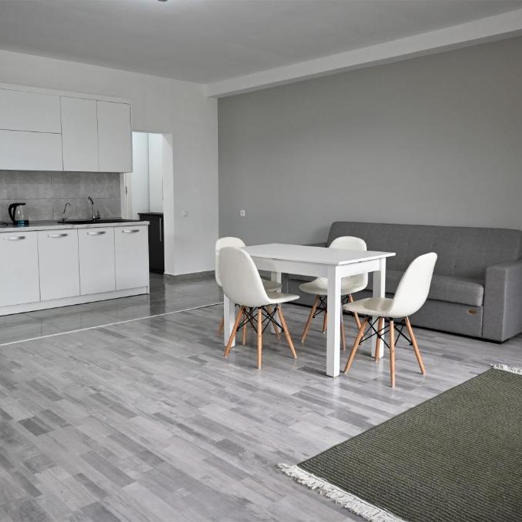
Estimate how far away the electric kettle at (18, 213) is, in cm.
589.5
